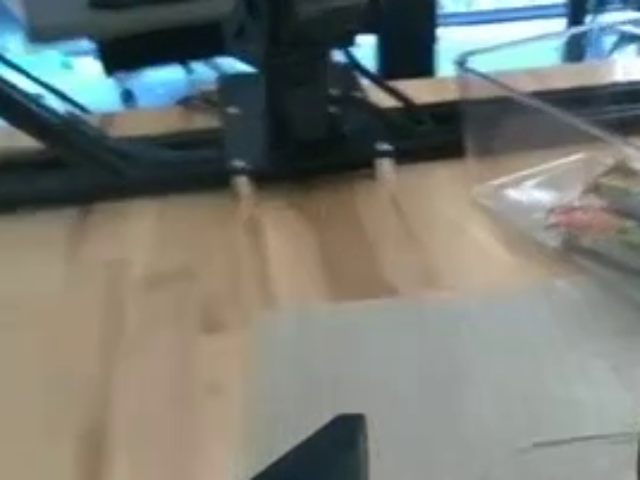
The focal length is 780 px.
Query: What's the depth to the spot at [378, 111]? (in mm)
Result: 608 mm
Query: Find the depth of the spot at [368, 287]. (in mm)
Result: 473 mm
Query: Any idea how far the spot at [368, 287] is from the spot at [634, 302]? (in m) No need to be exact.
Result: 0.16 m
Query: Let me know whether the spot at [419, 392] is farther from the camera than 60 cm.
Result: No
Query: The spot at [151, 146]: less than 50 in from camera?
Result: Yes
